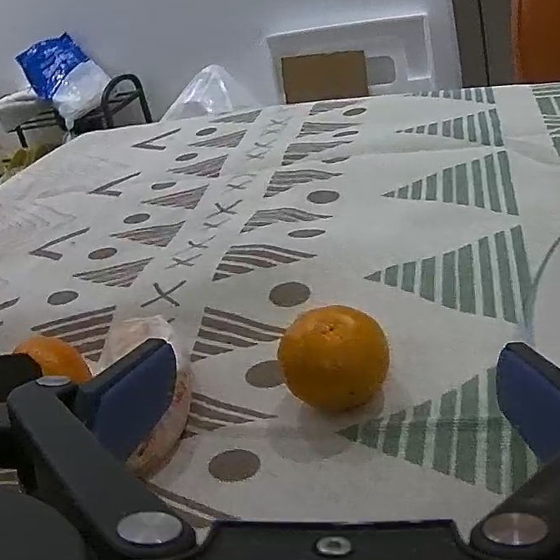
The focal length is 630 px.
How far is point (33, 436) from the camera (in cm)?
7.1
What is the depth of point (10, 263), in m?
0.37
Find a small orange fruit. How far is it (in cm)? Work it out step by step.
Pixel: (332, 350)
Edge pixels: (283, 375), (386, 340)
Size in the image = sqrt((386 - 283)**2 + (375 - 340)**2) = 109 px
Actual size ~ 3.9 cm
Distance from the camera = focal length * actual size / size in the image = 630 * 3.9 / 109 = 22.5 cm
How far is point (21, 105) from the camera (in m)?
1.88
